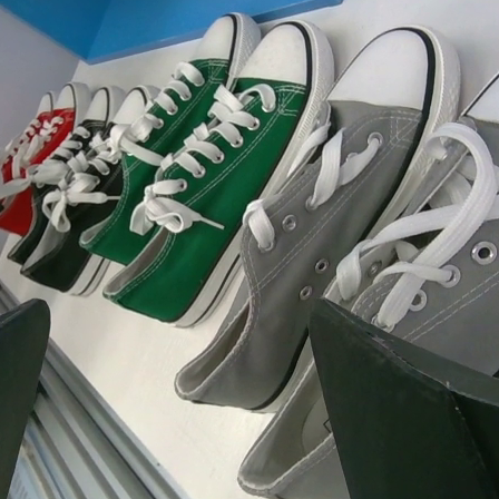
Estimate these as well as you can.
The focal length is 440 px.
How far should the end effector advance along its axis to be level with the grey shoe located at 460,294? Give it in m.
around 0.017 m
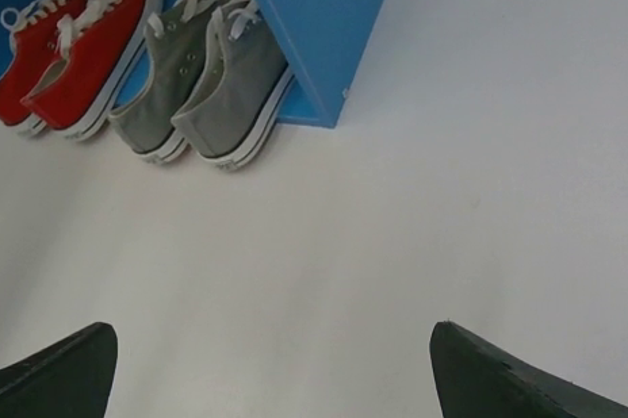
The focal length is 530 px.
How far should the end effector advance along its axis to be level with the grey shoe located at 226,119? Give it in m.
around 0.316 m
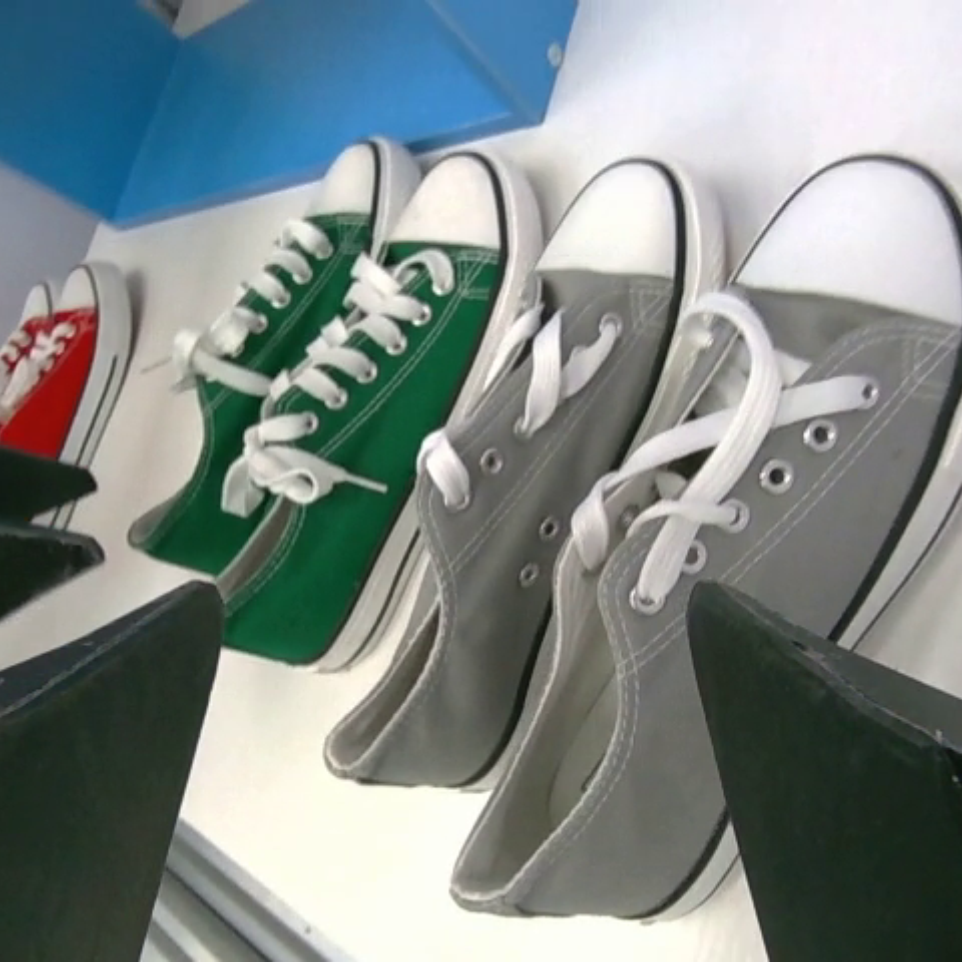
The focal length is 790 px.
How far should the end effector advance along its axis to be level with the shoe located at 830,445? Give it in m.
around 0.063 m
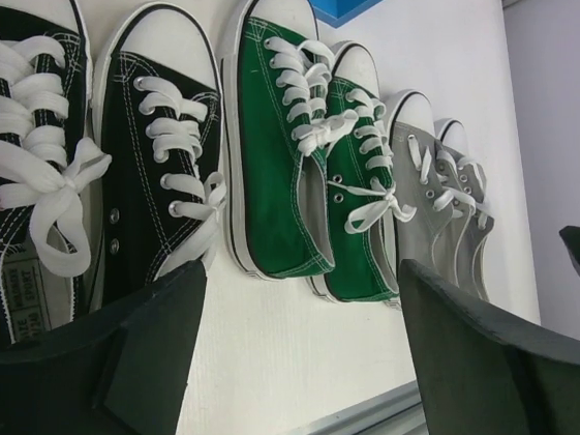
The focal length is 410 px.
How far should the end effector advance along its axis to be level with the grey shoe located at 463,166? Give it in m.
around 0.284 m
